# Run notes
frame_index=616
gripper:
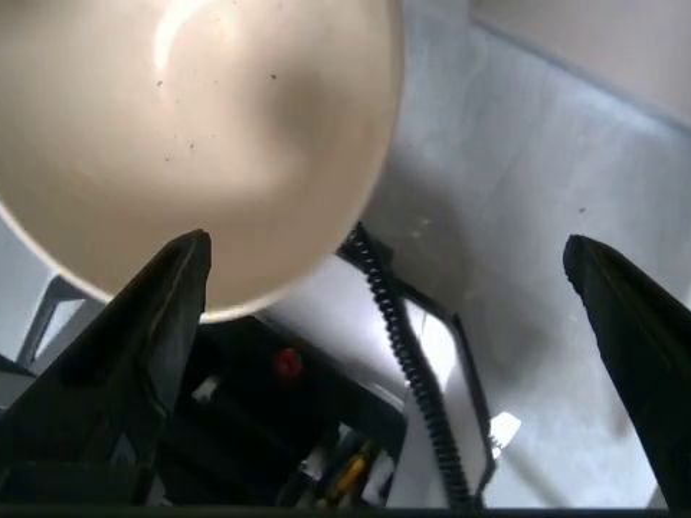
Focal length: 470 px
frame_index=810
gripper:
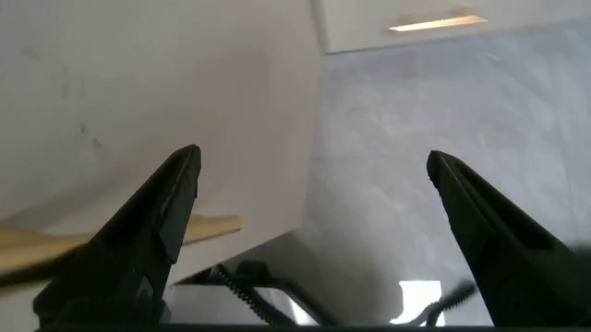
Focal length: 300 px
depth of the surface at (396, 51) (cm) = 76.8
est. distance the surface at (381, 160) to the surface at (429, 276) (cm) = 28.5
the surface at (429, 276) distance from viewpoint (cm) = 68.5
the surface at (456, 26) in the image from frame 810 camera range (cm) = 60.6
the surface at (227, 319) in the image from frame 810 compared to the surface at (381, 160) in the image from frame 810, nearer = surface at (227, 319) in the image from frame 810
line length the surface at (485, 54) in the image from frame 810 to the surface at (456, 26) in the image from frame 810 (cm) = 17.8
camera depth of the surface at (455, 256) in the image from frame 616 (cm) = 66.1
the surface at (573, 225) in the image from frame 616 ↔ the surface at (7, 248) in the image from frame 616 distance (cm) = 81.7
